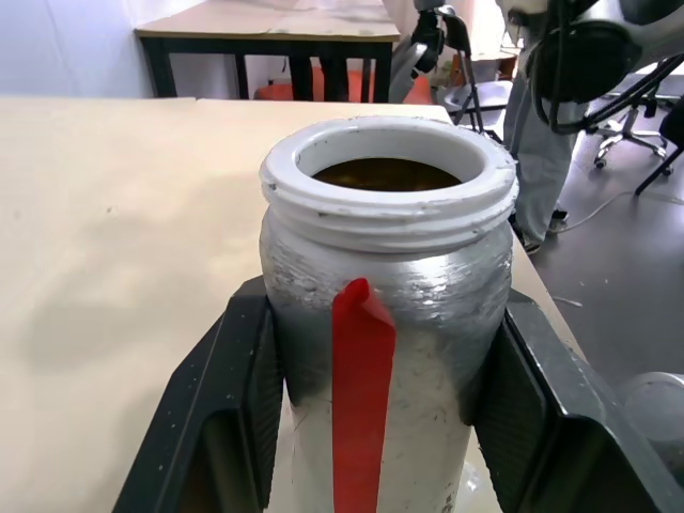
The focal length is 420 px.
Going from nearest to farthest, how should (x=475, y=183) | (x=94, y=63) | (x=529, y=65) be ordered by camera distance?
(x=475, y=183) → (x=529, y=65) → (x=94, y=63)

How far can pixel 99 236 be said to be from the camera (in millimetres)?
362

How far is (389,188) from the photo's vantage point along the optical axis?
83 mm

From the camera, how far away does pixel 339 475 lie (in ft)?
0.26

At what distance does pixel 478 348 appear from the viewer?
0.07 meters

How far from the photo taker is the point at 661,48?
0.25 m

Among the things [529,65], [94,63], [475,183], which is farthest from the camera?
[94,63]

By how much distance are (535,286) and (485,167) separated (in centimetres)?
29.6

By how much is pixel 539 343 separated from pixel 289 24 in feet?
4.33

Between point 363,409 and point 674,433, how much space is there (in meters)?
0.36

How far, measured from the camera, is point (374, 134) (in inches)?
3.09

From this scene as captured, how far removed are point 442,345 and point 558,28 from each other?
0.915ft

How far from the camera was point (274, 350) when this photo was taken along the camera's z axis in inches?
3.00

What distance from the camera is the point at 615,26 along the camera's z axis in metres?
0.25

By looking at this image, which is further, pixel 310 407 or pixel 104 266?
pixel 104 266

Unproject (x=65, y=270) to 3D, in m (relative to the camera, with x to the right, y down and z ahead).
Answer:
(-0.214, 0.011, 0.323)

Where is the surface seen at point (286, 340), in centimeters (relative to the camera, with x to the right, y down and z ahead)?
(-1.0, 1.5, 7.4)

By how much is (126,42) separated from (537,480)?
121.5cm

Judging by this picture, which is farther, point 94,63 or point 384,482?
point 94,63

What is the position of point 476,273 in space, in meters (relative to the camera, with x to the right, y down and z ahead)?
(0.020, 0.002, 0.063)

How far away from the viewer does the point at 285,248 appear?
65mm
